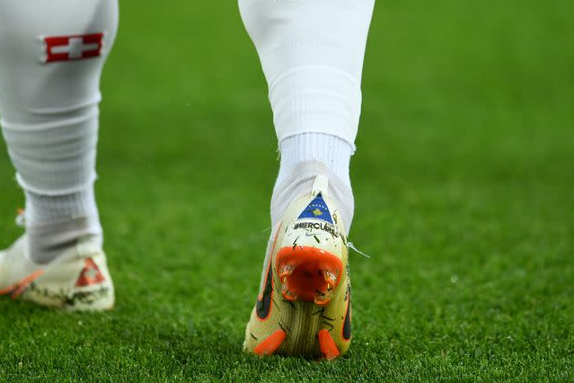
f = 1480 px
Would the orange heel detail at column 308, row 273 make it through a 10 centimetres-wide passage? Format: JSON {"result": true}
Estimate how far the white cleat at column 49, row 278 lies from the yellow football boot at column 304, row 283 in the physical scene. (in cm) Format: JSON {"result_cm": 48}
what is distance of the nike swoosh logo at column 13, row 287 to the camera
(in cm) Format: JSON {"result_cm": 178}
